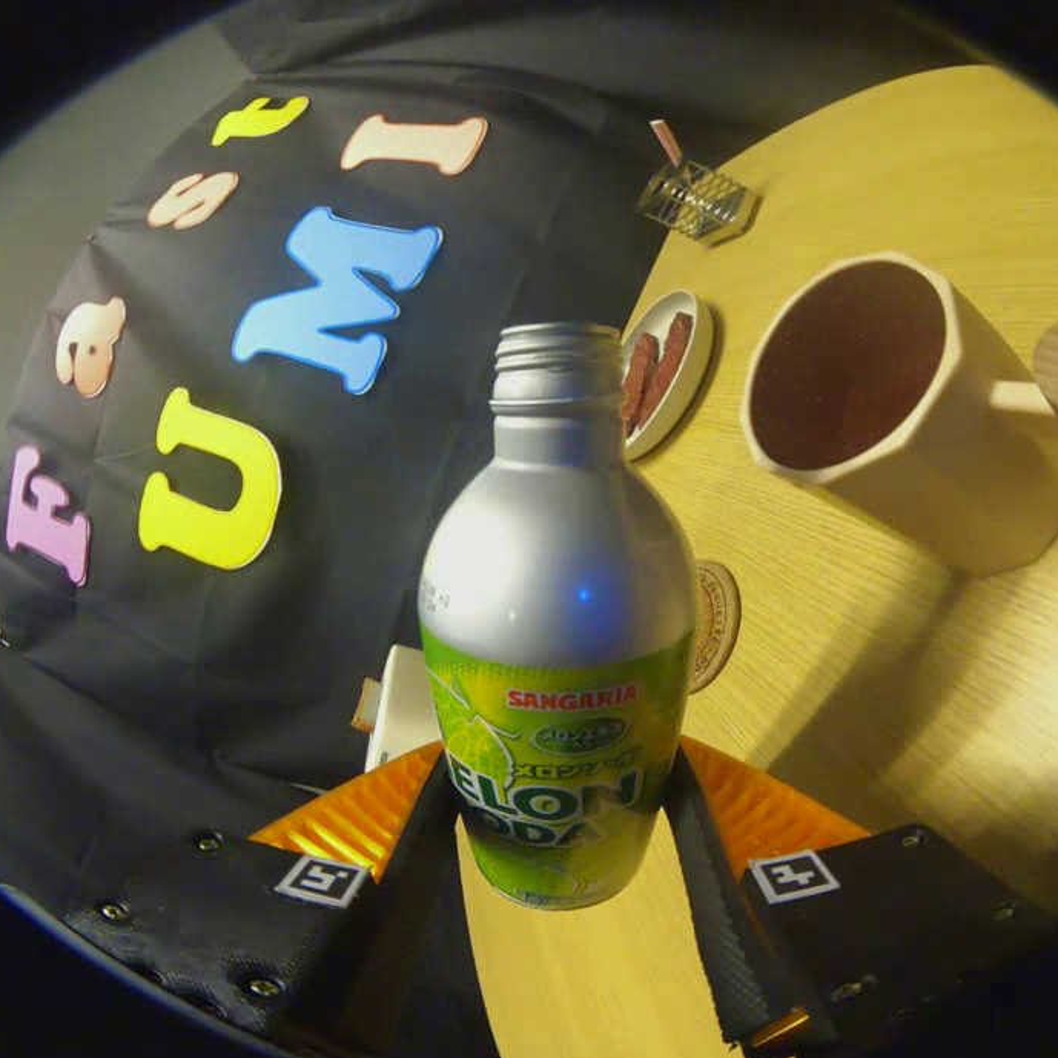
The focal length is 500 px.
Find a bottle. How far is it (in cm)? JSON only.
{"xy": [556, 590], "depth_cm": 8.5}
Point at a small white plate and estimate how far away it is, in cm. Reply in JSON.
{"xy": [684, 395], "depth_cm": 42.1}
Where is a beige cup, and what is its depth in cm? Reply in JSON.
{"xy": [917, 421], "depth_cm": 8.6}
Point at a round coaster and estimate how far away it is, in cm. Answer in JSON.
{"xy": [717, 621], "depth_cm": 30.4}
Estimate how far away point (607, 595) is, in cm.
8.7
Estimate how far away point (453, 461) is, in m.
0.749
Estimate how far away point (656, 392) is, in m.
0.470
